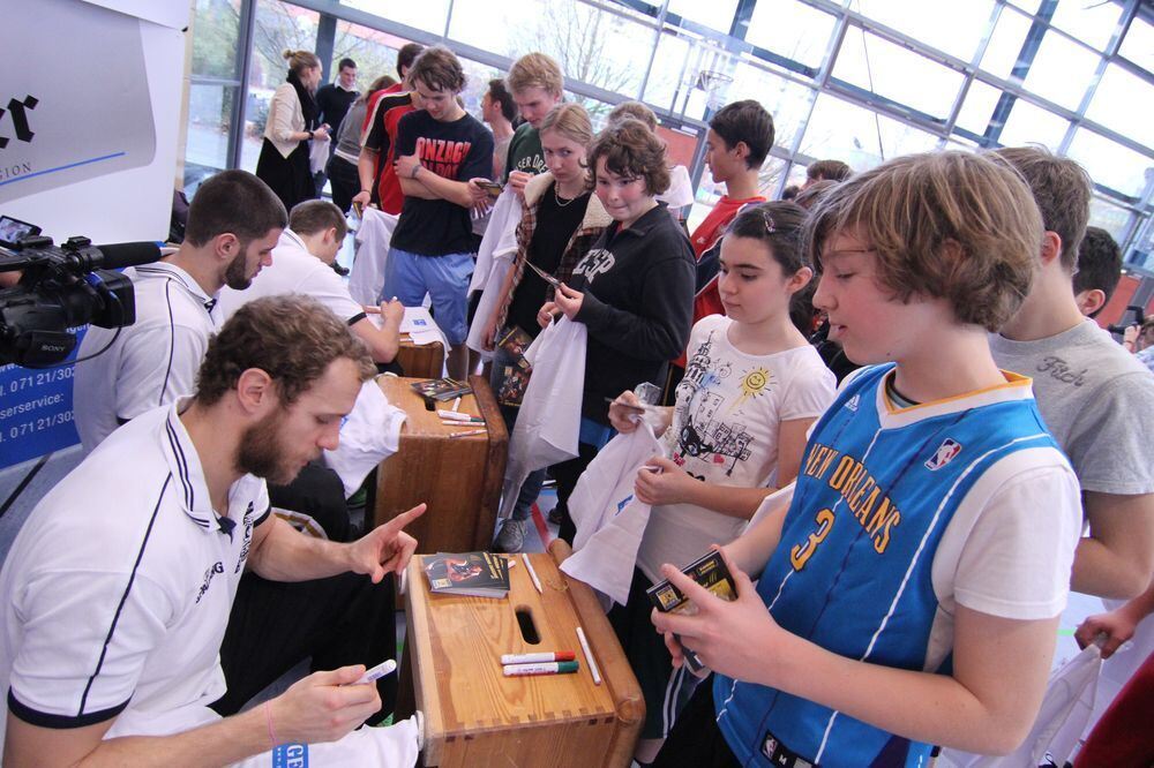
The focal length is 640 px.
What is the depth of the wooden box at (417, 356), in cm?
310.4
